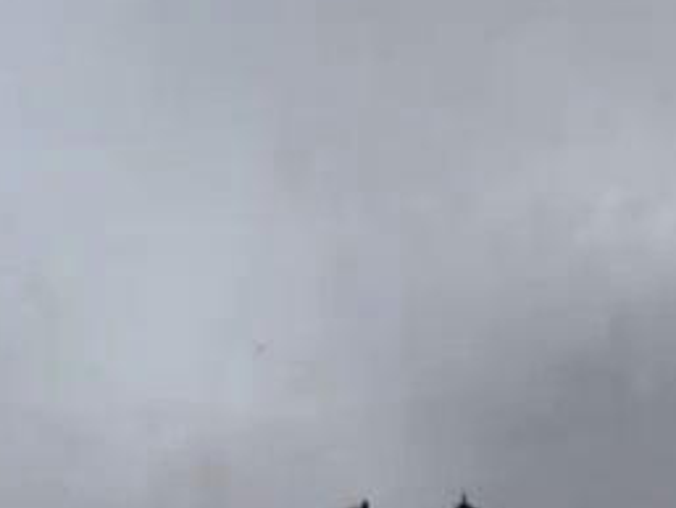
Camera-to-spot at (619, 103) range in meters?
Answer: roughly 0.241 m
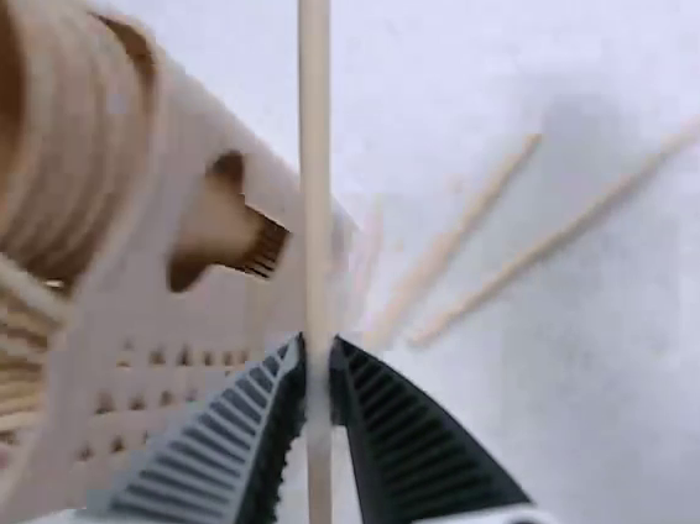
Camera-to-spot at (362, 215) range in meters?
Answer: roughly 0.298 m
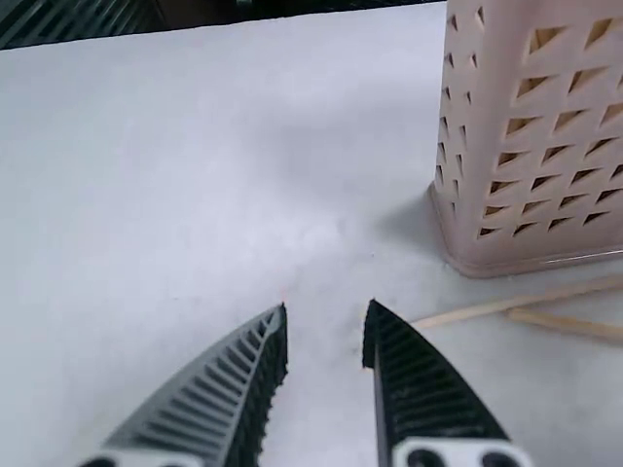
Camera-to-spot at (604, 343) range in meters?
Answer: roughly 0.195 m
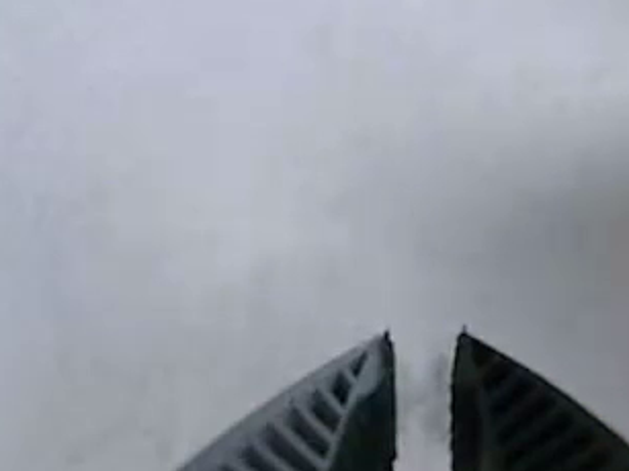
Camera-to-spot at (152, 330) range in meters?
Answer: roughly 0.220 m
